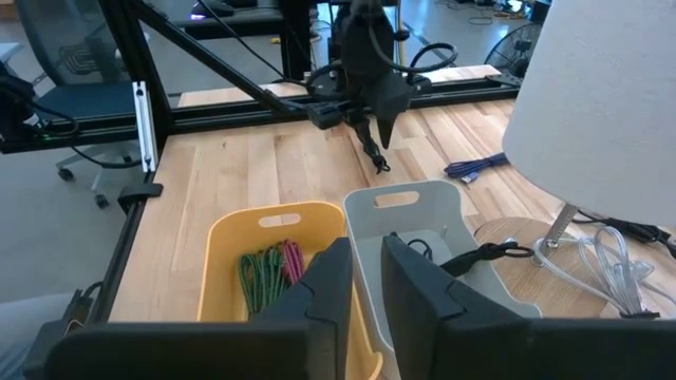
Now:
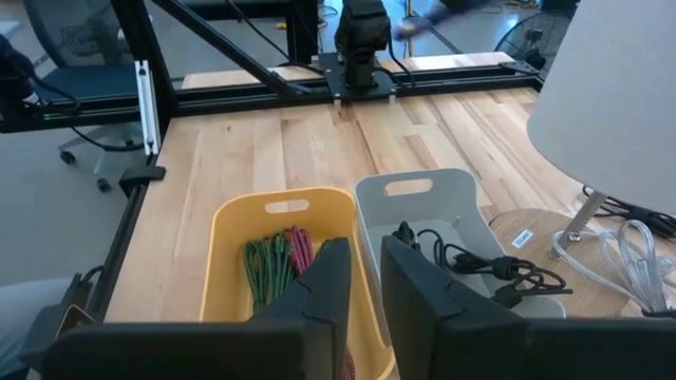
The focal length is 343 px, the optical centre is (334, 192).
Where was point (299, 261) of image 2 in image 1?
[291, 272]
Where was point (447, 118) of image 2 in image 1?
[435, 131]
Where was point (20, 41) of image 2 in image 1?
[18, 61]
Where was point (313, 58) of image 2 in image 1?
[305, 74]
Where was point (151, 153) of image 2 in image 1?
[149, 170]
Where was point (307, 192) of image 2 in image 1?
[299, 206]
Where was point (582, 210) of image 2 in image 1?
[559, 218]
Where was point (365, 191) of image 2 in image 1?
[354, 204]
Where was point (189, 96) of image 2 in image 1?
[185, 114]
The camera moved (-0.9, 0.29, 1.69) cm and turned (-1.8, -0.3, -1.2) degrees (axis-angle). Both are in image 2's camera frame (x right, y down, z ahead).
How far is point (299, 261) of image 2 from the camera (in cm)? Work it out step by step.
In image 1: (291, 272)
Lens distortion: small
With the camera's turn undone = (291, 272) rotated by (1.8, 0.3, 1.2) degrees = (292, 260)
Disparity in x = 292 - 299 = -7 px, too small to triangulate
Estimated depth ~ 34.8 cm
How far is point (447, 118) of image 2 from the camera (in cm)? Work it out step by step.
In image 1: (435, 131)
Lens distortion: small
With the camera's turn undone = (435, 131) rotated by (1.8, 0.3, 1.2) degrees = (439, 122)
Disparity in x = 439 - 447 = -8 px, too small to triangulate
Estimated depth ~ 62.1 cm
